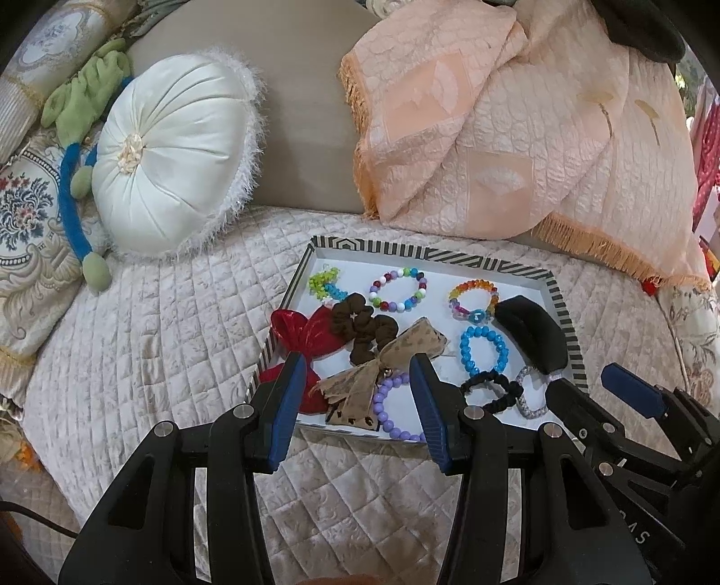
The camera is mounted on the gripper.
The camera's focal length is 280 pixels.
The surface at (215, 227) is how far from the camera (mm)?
I'd say 361 millimeters.

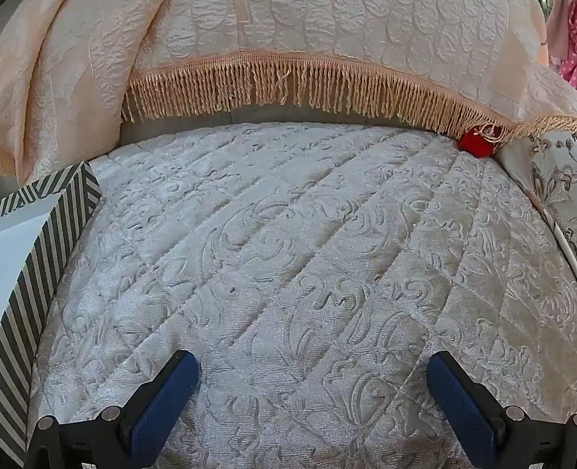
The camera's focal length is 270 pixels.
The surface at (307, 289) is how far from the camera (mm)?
I'd say 122 millimeters.

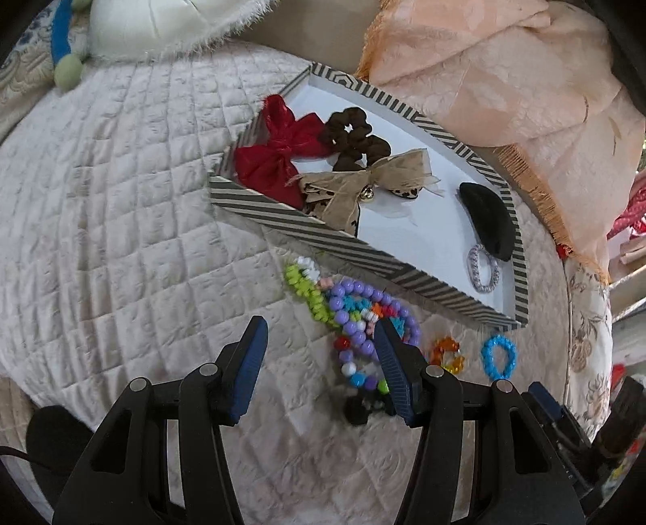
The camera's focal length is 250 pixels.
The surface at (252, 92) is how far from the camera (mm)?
I'd say 237 millimeters.

